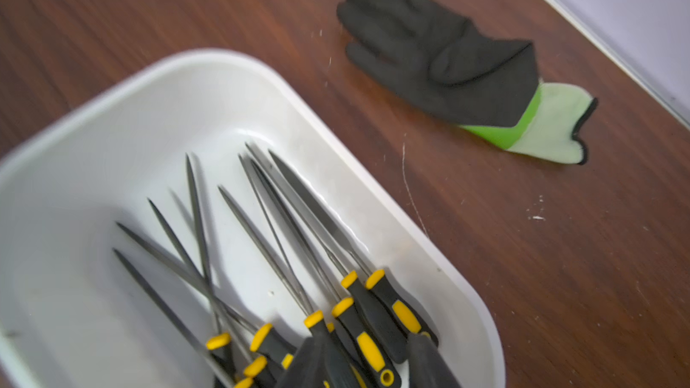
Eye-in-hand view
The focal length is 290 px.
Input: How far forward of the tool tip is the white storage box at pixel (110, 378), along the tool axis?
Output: About 0.027 m.
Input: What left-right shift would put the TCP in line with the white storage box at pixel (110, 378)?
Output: 0.124 m to the left.
